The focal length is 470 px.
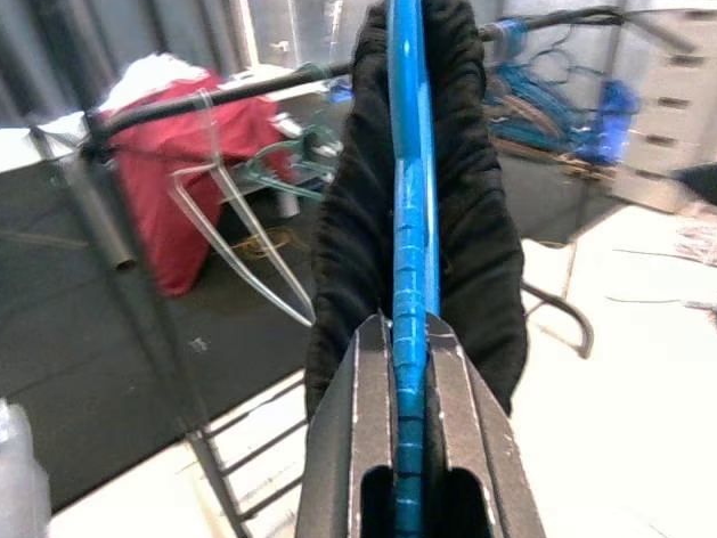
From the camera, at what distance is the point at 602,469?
0.932 m

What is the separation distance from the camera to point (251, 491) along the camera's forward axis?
37.93 inches

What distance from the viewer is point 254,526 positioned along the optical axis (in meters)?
0.896

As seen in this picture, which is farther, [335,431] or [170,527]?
[170,527]

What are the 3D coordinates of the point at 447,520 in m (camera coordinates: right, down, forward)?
(0.013, 0.037, 0.068)

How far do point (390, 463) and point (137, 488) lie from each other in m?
1.144

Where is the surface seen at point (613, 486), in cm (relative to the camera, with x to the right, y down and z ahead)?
(50.5, 43.0, 90.6)

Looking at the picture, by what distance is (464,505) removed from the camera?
0.064m

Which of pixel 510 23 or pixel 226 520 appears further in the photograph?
pixel 226 520

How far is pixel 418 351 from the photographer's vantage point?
0.083 meters

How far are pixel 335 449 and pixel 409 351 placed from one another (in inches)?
0.92

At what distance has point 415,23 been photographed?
124mm

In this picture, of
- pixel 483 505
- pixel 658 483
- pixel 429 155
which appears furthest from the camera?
pixel 658 483

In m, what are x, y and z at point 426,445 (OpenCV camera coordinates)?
(0.011, 0.028, 0.073)

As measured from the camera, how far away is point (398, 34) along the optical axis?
12.2 centimetres

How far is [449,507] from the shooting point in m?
0.066

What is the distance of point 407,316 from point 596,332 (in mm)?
1320

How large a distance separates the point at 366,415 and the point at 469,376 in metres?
0.020

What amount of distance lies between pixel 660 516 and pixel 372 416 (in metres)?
1.064

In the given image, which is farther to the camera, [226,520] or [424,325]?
[226,520]

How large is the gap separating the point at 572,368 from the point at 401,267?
1187 mm

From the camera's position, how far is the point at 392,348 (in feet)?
0.277

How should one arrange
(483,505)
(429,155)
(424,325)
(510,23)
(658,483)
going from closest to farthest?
(483,505), (424,325), (429,155), (510,23), (658,483)
